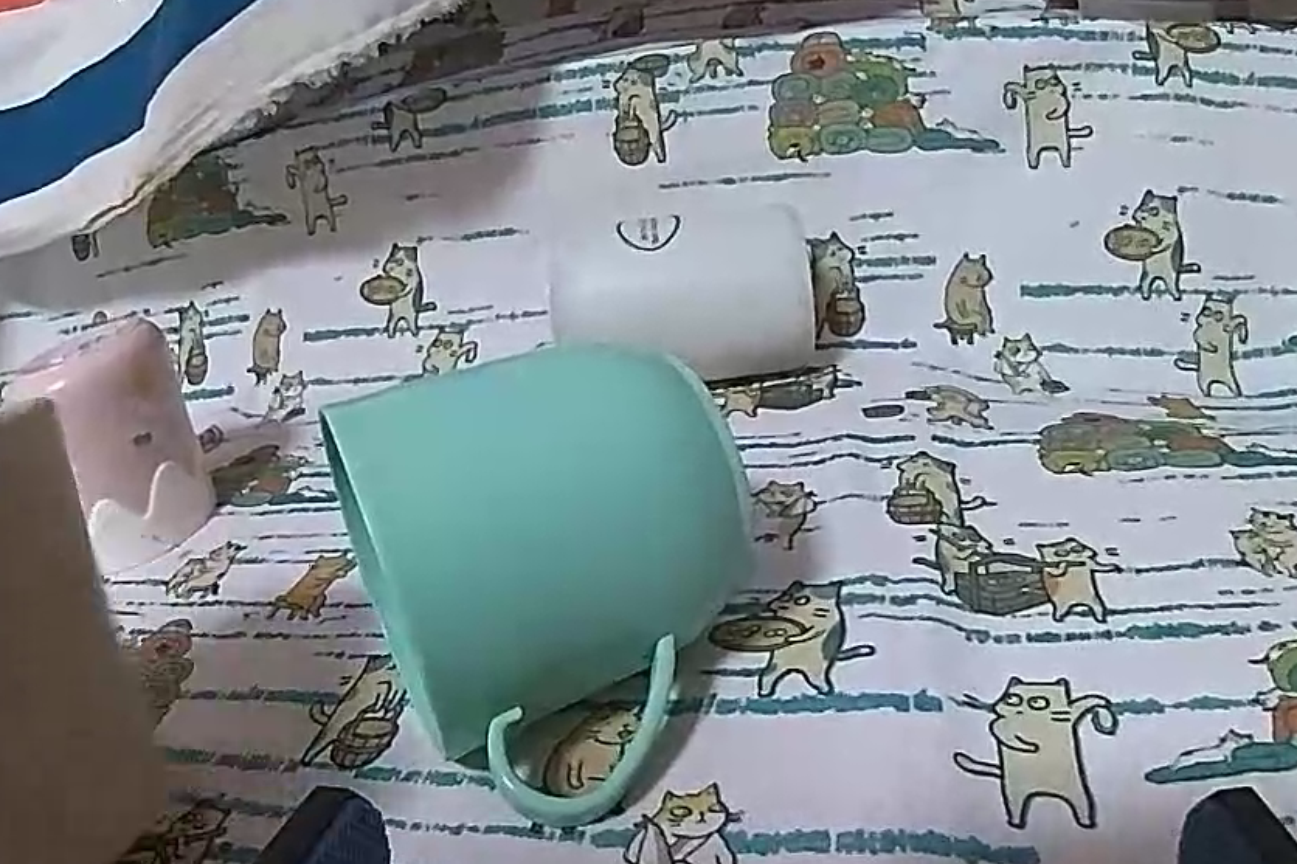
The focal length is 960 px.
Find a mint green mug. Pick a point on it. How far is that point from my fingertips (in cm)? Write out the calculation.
Where the fingertips would meet: at (796, 781), depth ≈ 12.9 cm
Mint green mug: at (540, 543), depth ≈ 19.6 cm
Forward = object depth − fingertip depth = 19.6 − 12.9 = 6.7 cm
Right of the fingertips ≈ -5.3 cm
Down from the fingertips ≈ -3.1 cm
Distance = √(forward² + right² + down²) = √(6.7² + (-5.3)² + (-3.1)²) = 9.1 cm
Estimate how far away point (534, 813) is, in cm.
20.0
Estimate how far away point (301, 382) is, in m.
0.489
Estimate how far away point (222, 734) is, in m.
0.242
